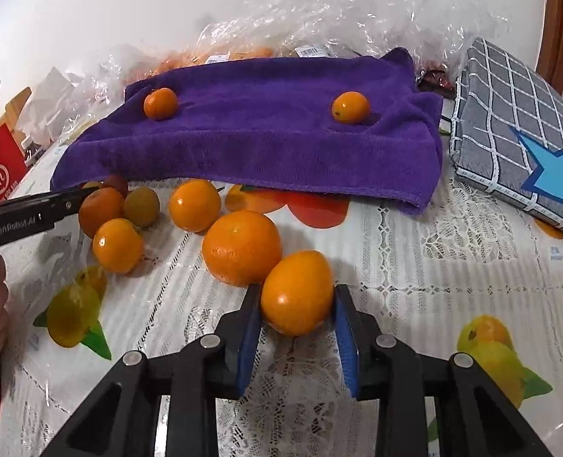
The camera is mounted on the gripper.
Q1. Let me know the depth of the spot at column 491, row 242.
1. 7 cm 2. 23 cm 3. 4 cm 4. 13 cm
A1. 4.

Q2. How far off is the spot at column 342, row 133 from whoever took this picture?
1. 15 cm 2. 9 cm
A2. 1.

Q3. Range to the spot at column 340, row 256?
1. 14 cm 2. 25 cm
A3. 1.

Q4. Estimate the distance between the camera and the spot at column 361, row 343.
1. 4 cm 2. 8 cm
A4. 2.

